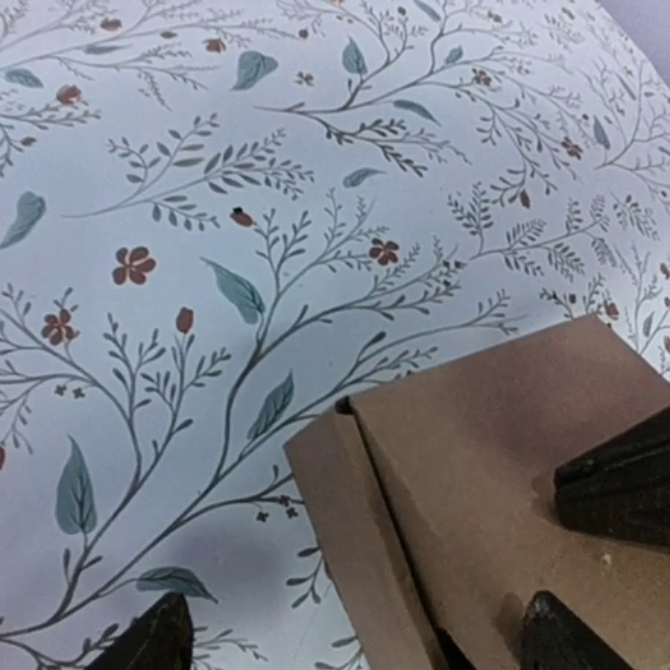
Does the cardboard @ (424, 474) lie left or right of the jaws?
right
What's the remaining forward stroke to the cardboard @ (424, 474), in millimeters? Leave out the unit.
34
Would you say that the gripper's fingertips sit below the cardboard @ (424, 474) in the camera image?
yes
